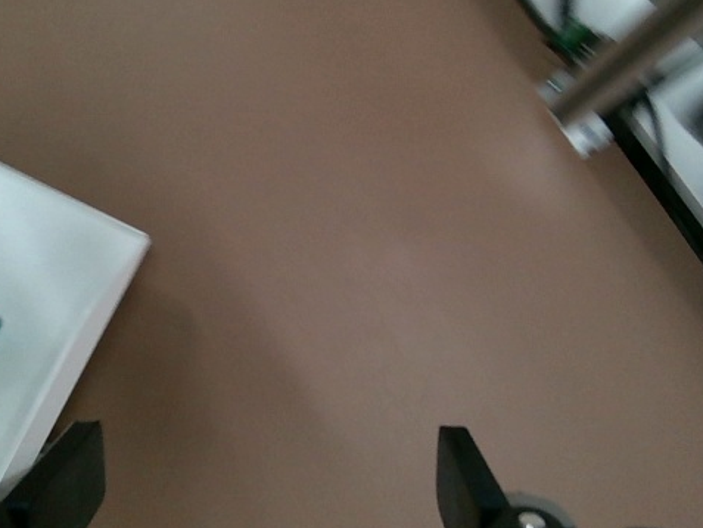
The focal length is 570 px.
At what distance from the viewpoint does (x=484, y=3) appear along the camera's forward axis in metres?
0.581

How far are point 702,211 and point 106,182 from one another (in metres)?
0.577

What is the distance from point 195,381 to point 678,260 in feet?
1.559

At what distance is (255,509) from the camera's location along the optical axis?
0.523 m

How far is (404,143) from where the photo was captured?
563 mm

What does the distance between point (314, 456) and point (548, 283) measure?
0.273m

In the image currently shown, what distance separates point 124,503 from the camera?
0.513m

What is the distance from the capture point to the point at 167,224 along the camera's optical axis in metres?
0.541

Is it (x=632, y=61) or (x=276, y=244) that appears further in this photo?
(x=276, y=244)

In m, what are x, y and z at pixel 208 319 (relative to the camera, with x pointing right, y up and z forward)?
(-0.136, -0.052, 0.535)

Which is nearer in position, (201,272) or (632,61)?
(632,61)

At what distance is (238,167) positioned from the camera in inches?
21.67

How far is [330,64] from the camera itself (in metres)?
0.566

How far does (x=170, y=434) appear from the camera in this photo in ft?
1.716

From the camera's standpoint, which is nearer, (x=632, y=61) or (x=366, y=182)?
(x=632, y=61)

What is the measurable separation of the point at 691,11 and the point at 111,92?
1.630ft

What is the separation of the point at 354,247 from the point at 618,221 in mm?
258

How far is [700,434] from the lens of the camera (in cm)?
55.4

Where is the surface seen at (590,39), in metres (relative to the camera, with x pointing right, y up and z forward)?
(0.240, 0.227, 0.576)

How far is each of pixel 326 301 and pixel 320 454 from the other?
0.459 feet

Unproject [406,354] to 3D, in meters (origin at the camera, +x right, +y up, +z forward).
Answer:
(0.050, -0.084, 0.544)
